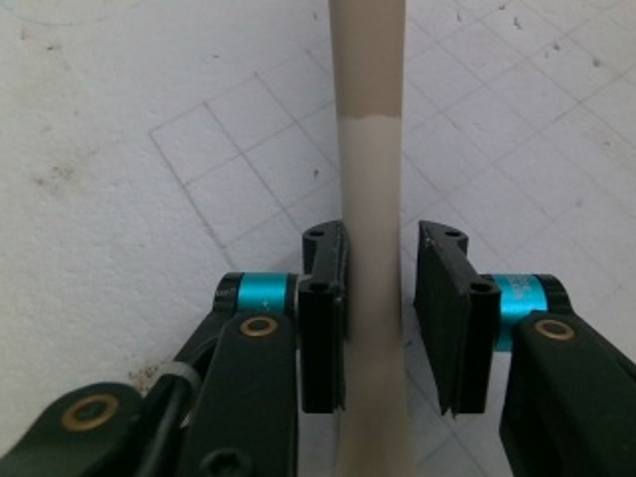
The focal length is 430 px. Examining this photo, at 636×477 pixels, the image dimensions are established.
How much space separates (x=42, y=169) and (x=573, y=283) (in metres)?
0.155

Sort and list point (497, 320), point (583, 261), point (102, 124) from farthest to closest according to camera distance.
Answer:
1. point (102, 124)
2. point (583, 261)
3. point (497, 320)

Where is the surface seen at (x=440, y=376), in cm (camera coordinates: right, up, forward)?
(2.3, -2.6, 8.1)

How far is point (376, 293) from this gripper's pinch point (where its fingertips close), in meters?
0.024

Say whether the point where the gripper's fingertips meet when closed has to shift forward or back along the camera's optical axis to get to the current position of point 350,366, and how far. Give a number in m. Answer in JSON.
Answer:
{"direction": "back", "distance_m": 0.027}

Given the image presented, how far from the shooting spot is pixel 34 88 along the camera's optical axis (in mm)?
147

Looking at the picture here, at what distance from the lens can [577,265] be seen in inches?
4.39

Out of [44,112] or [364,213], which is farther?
[44,112]

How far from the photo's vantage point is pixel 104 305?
0.374 feet

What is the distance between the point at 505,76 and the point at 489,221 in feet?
0.183

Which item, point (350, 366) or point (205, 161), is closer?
point (350, 366)

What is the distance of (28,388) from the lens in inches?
4.18

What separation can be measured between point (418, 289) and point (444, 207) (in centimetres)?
3.5

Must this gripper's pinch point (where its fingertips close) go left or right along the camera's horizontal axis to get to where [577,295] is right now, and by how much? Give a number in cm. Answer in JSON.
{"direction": "right", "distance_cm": 5.2}

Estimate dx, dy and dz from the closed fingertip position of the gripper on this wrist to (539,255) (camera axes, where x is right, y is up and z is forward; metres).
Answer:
(0.044, 0.003, 0.000)

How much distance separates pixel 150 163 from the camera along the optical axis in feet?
0.432

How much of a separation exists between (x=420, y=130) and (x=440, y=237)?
0.055 metres

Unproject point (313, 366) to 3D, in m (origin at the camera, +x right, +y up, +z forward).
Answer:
(-0.001, -0.022, 0.073)

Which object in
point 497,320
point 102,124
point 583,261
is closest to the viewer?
point 497,320

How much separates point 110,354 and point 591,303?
12.2cm

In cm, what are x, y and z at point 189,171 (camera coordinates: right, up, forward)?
(-3.8, 2.0, 13.0)

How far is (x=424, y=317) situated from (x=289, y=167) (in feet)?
0.203

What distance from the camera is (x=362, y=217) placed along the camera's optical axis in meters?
0.090

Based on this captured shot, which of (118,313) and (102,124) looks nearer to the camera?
(118,313)

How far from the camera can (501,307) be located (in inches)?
2.90

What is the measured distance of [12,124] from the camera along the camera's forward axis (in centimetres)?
14.1

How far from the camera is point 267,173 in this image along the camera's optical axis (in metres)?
0.128
